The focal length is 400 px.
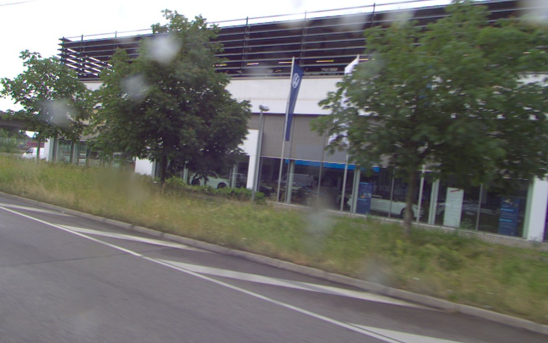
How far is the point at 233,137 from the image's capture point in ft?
51.6

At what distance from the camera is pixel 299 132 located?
91.9 ft

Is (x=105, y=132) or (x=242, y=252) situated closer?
(x=242, y=252)

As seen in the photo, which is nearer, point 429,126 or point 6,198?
point 429,126

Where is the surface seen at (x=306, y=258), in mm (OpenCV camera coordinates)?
(636, 1668, 8051)

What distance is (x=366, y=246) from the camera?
27.6ft

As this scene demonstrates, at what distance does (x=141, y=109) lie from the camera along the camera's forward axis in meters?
15.0

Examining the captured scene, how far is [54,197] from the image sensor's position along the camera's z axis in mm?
11679

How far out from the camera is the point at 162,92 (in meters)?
13.8

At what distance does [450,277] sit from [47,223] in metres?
8.33

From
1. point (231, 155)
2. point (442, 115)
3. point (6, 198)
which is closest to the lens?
point (442, 115)

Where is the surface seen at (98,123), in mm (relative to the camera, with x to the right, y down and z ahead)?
(-7115, -1865, 15829)

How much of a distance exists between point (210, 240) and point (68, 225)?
3.23 meters

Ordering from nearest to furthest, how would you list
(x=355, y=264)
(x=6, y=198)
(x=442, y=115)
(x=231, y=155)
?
(x=355, y=264) < (x=442, y=115) < (x=6, y=198) < (x=231, y=155)

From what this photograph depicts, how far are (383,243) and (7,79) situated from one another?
70.2 ft

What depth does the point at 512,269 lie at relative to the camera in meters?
7.91

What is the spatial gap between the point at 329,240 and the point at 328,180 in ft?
123

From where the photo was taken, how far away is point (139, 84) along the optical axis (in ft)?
49.7

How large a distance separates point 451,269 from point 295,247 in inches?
130

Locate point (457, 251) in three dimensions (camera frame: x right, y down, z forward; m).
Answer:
(3.80, 1.61, 8.67)

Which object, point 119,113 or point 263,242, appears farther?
point 119,113

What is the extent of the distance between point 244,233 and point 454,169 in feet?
19.9

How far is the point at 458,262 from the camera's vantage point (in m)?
8.80
